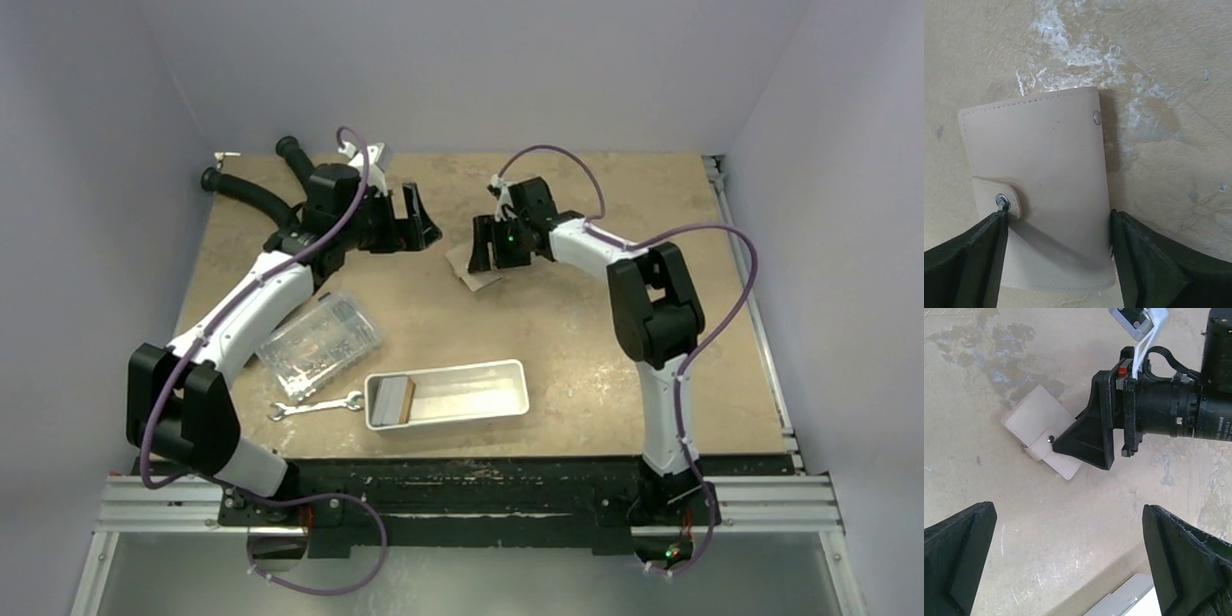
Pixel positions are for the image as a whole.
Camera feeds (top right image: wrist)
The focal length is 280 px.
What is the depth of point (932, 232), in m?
0.219
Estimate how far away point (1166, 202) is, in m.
0.146
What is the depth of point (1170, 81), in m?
0.137
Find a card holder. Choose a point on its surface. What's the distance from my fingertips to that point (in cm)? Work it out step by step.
Where the fingertips would meet: at (1060, 207), depth ~ 14.8 cm
Card holder: at (1043, 166), depth ~ 14.2 cm
Forward = object depth - fingertip depth = 14.2 - 14.8 = -0.6 cm
Right of the fingertips ~ -0.9 cm
Down from the fingertips ~ -2.2 cm
Straight-line distance = sqrt(forward**2 + right**2 + down**2) = sqrt((-0.6)**2 + (-0.9)**2 + (-2.2)**2) = 2.5 cm
